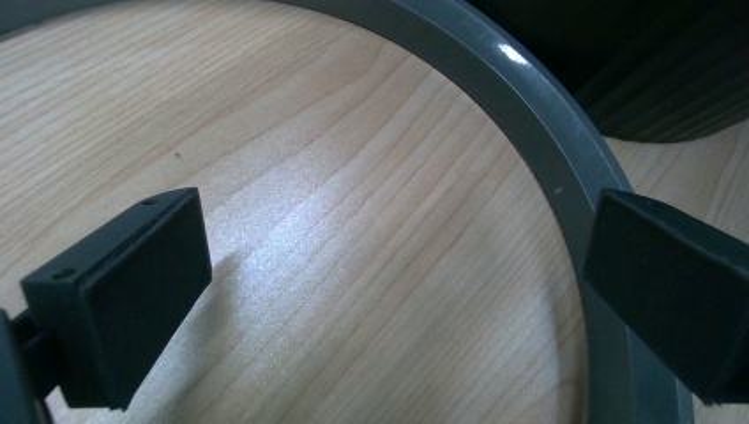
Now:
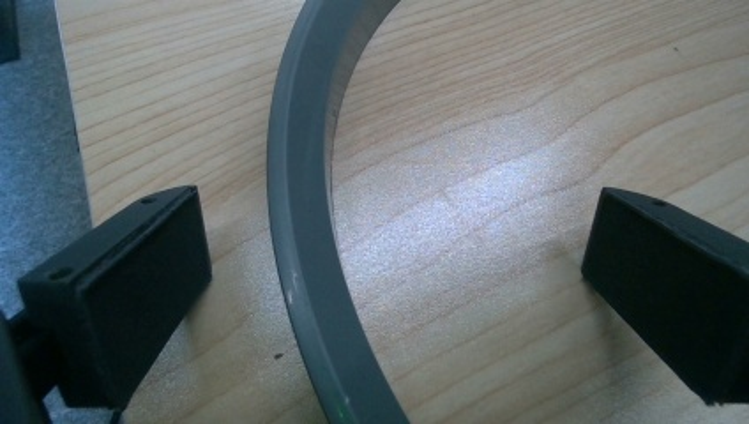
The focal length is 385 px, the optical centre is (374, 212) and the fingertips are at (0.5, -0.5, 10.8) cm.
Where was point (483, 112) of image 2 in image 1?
out of view
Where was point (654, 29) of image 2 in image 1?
[156, 135]
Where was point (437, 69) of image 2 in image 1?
out of view
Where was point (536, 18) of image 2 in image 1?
[5, 160]
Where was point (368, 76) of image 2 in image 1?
out of view
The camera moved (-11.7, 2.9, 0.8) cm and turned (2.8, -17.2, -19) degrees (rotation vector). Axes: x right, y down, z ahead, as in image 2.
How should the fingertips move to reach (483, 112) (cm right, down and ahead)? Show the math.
Match in image 1: out of view, so can't triangulate
Depth by eye ≈ 11.5 cm
Right of the camera = (x − centre x) × depth ÷ focal length = (483 − 374) × 11.5 ÷ 385 = 3.3 cm
Down from the camera = (y − centre y) × depth ÷ focal length = (112 − 212) × 11.5 ÷ 385 = -3.0 cm
From the fingertips = (right, down, depth) − fingertips = (3.3, -3.0, 11.5) − (0.5, -0.5, 10.8) = (2.8, -2.5, 0.7) cm
Would the fingertips close on that exact spot? no
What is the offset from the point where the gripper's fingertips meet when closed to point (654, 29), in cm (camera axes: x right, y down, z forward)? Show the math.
Match in image 1: (156, 135)
Lens distortion: small
Without the rotation = (156, 135) rotated by (-2.8, 17.2, 19) degrees = (318, 119)
Disparity in x = 318 − 654 = -336 px
Pixels from centre = 318 − 374 = -56 px
Depth = (focal length × move right − pixels from centre × move ahead) ÷ disparity = (385 × (-11.7) − (-56) × 0.8) ÷ (-336) = (-4504.5 − (-44.8)) ÷ (-336) = -4459.7 ÷ (-336) = 13.3 cm
Right of the camera = (x − centre x) × depth ÷ focal length = (654 − 374) × 13.3 ÷ 385 = 9.7 cm
Down from the camera = (y − centre y) × depth ÷ focal length = (29 − 212) × 13.3 ÷ 385 = -6.3 cm
From the fingertips = (right, down, depth) − fingertips = (9.7, -6.3, 13.3) − (0.5, -0.5, 10.8) = (9.2, -5.8, 2.5) cm
Would the fingertips close on that exact spot? no
